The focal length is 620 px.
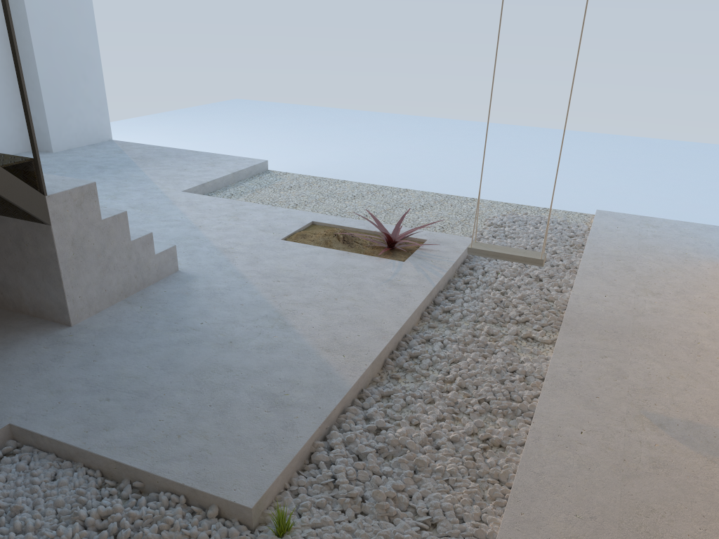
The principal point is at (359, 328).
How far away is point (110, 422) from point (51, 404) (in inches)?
12.8

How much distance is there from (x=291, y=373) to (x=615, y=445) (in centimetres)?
153

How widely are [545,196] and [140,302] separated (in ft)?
23.1

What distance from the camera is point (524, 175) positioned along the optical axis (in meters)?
10.4

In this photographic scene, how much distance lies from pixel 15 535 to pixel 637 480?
7.73 ft

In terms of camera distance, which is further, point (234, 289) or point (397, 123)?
point (397, 123)

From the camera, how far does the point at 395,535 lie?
7.27 feet

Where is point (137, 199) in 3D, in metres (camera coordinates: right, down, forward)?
(-2.03, -1.17, 5.67)

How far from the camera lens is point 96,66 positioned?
761 centimetres

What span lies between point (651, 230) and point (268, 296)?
144 inches

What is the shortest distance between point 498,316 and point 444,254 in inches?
35.6

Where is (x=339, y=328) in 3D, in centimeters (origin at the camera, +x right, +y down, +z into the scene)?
(-11, 0, 350)

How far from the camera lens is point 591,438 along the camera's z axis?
2760mm

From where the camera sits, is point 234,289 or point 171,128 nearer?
point 234,289

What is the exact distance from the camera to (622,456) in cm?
266

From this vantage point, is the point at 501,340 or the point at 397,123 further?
the point at 397,123

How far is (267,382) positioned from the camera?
298 cm

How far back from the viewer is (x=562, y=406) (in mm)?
2981

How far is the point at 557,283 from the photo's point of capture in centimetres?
442

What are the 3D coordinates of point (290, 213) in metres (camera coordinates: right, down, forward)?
(-0.61, -1.01, 5.45)

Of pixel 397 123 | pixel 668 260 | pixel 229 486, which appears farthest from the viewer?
pixel 397 123

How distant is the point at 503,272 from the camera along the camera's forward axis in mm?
4563

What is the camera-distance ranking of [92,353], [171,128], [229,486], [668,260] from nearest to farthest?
1. [229,486]
2. [92,353]
3. [668,260]
4. [171,128]
